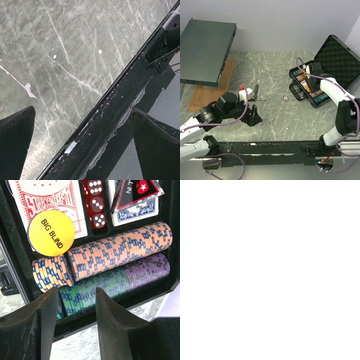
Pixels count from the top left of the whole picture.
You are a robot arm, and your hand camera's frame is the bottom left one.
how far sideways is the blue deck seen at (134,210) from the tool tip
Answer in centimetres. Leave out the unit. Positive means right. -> +7.0
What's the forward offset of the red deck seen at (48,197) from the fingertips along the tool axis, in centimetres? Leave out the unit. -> 7.4
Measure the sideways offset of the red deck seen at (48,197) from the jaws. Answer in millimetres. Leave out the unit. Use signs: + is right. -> -28
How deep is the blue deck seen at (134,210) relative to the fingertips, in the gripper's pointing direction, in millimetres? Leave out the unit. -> 104
